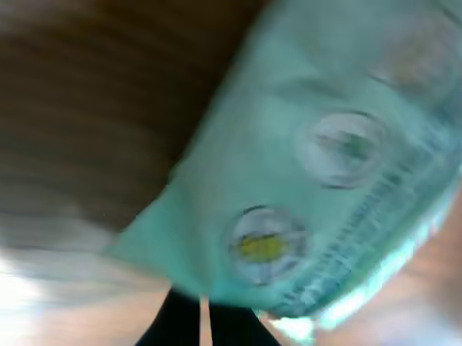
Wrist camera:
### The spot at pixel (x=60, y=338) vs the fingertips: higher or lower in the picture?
In the picture, the spot at pixel (x=60, y=338) appears lower than the fingertips.

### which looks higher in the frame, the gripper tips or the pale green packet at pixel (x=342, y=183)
The pale green packet at pixel (x=342, y=183) is higher in the frame.

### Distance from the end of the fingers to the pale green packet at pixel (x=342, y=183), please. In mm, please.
Estimated at 52 mm.

